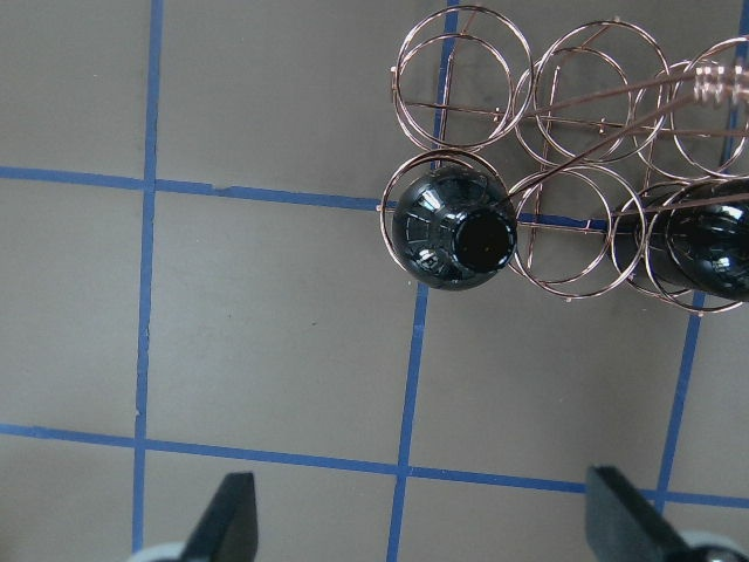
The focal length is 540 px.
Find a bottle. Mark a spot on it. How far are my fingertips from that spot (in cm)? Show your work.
Where the fingertips would meet: pixel (418, 480), depth ≈ 16.0 cm
Bottle: pixel (457, 231), depth ≈ 21.3 cm
Ahead = object depth − fingertip depth = 21.3 − 16.0 = 5.3 cm
Right of the fingertips ≈ 1.9 cm
Down from the fingertips ≈ -7.8 cm
Straight-line distance = √(ahead² + right² + down²) = √(5.3² + 1.9² + (-7.8)²) = 9.6 cm
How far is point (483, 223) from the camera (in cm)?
21.1
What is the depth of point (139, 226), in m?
0.473
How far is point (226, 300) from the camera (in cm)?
48.1
